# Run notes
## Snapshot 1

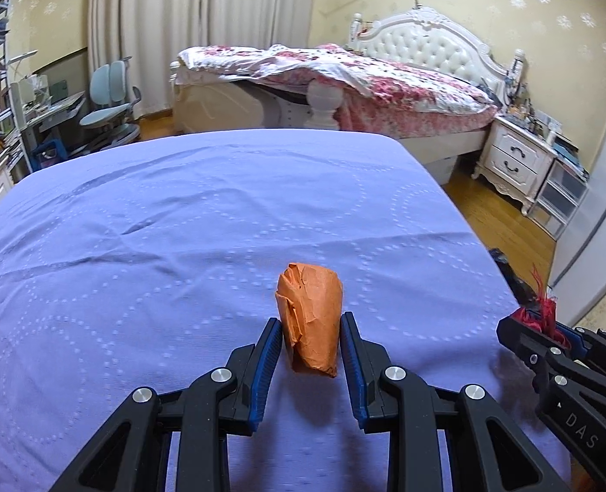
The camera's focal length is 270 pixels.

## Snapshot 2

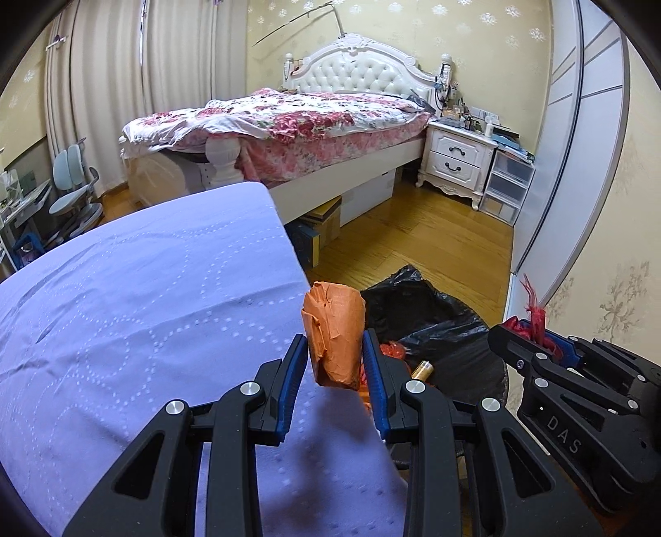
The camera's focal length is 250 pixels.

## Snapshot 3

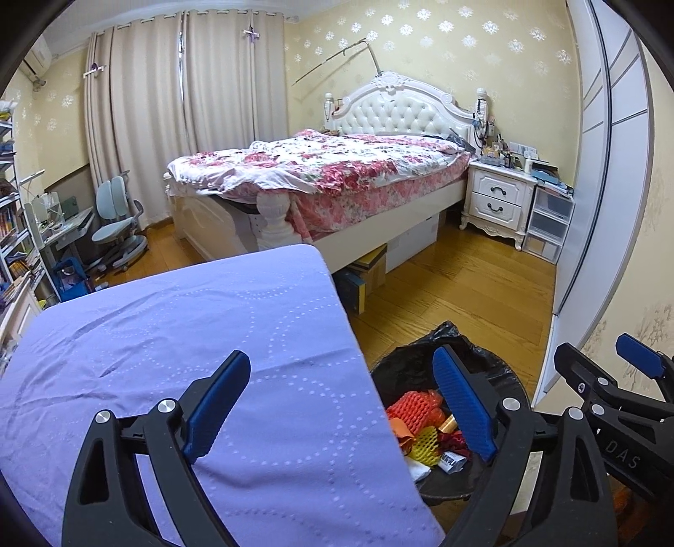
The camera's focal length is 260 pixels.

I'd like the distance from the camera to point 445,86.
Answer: 167.9 cm.
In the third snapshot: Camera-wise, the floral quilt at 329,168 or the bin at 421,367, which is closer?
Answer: The bin.
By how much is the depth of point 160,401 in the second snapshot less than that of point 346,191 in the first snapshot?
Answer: 13.9 cm.
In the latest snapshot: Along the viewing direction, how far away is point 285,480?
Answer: 14.5 cm.
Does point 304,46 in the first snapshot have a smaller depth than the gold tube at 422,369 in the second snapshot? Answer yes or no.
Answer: No.
